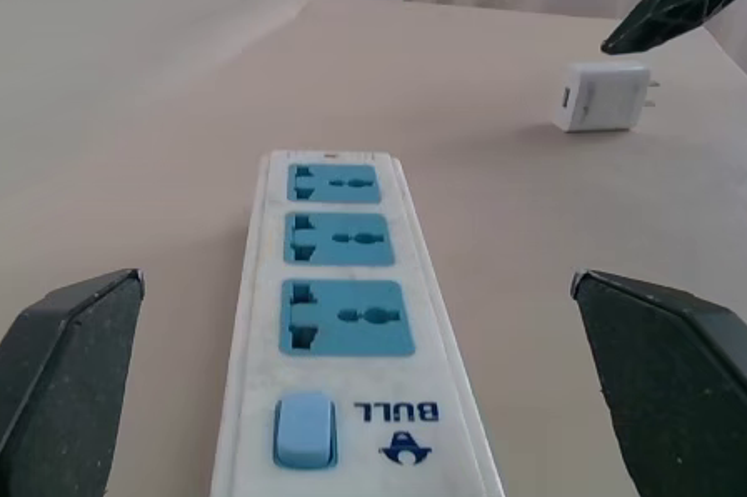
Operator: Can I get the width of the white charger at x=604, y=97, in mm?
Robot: 50 millimetres.
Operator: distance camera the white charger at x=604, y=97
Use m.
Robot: 0.367 metres.
